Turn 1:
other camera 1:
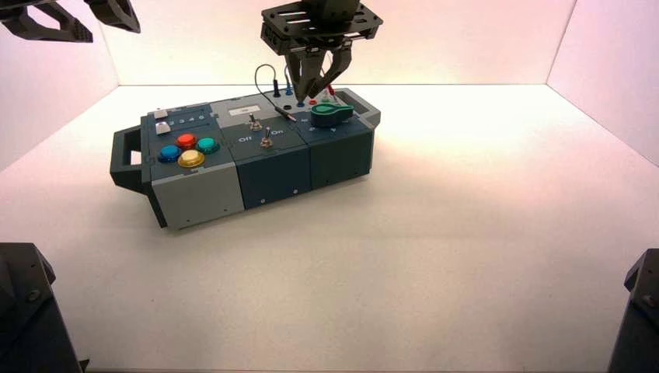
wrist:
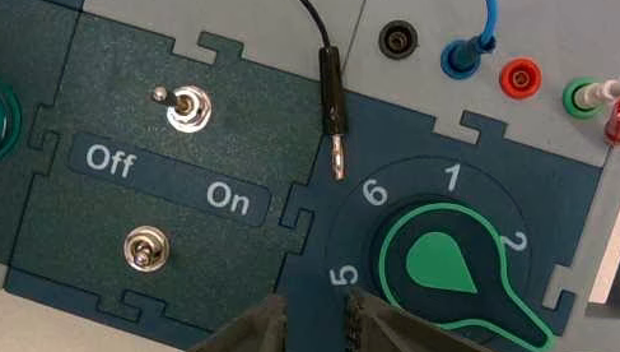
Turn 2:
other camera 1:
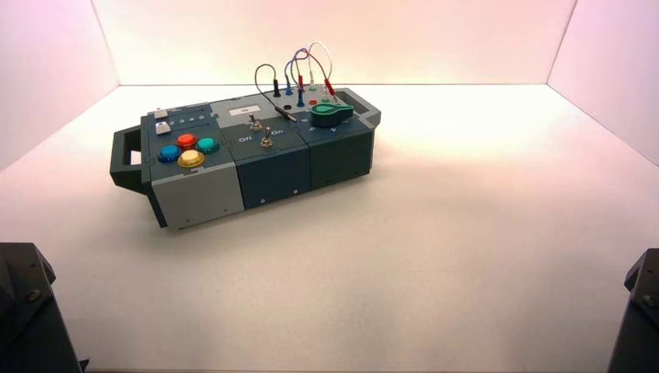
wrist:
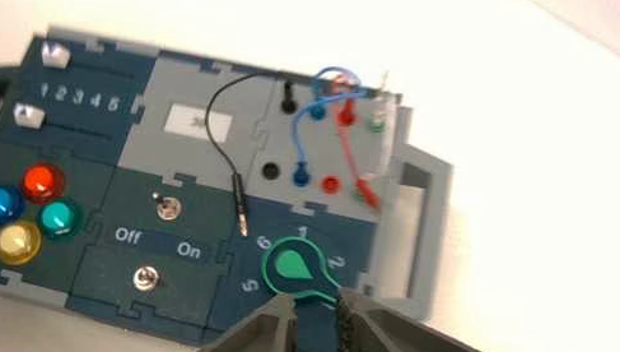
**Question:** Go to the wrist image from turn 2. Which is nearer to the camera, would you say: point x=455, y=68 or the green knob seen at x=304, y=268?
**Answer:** The green knob seen at x=304, y=268.

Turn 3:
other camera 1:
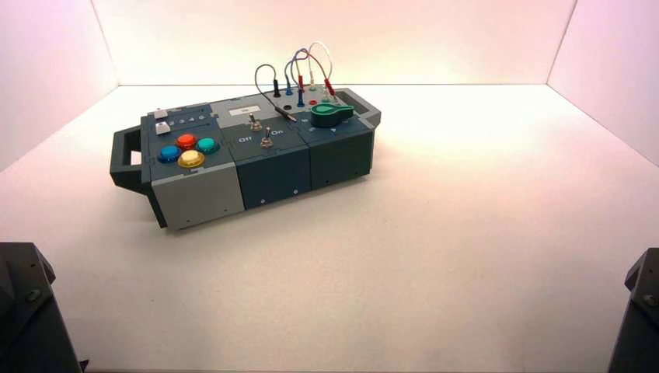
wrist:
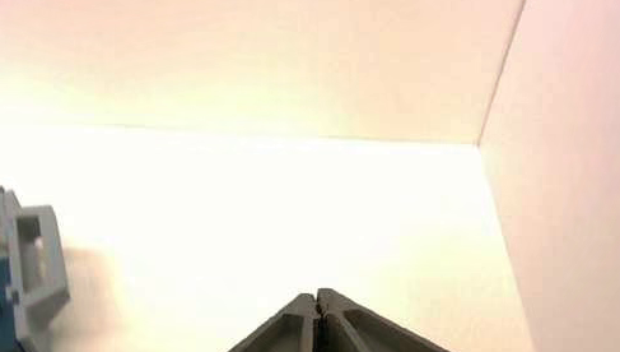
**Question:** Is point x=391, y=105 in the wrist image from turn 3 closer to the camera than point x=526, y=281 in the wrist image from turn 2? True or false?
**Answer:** False.

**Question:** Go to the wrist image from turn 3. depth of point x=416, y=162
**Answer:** Approximately 76.4 cm.

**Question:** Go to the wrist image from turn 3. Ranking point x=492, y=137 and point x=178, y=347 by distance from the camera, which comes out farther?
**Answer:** Point x=492, y=137.

